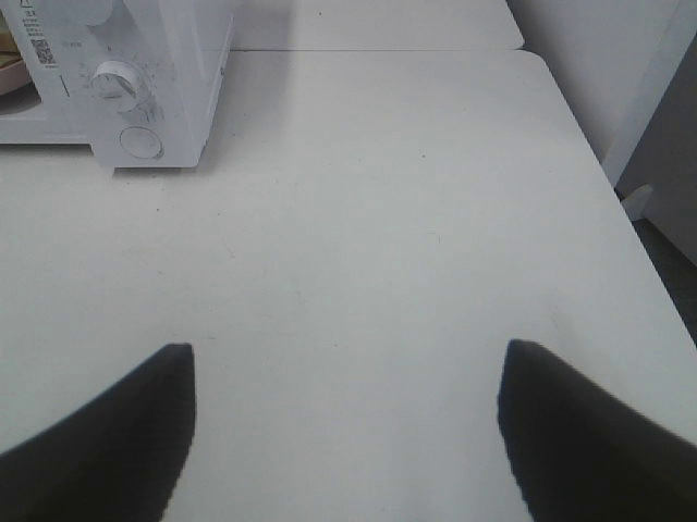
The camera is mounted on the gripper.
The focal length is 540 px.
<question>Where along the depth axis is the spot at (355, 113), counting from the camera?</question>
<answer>61.0 cm</answer>
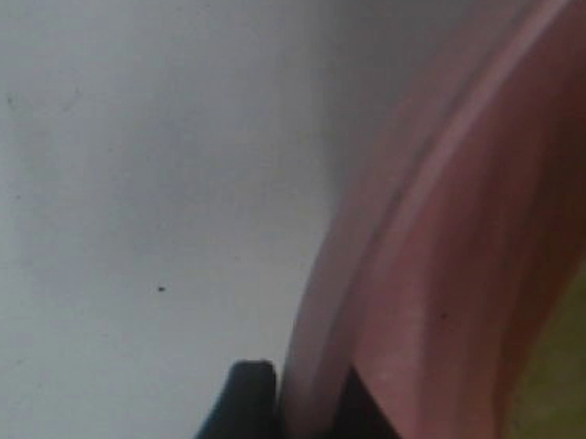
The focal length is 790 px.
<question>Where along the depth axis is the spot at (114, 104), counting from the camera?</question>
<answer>17.9 cm</answer>
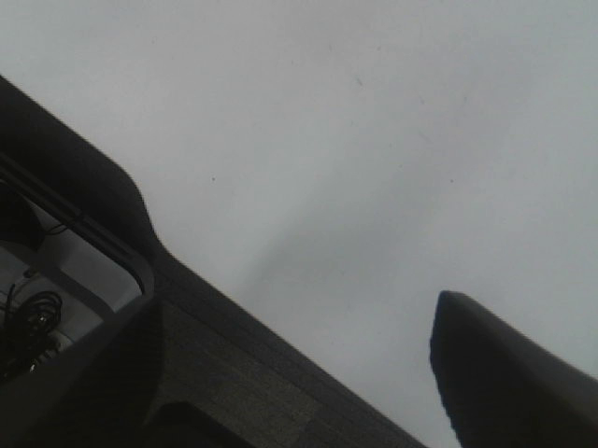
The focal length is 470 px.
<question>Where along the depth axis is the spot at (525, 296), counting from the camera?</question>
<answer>33.3 cm</answer>
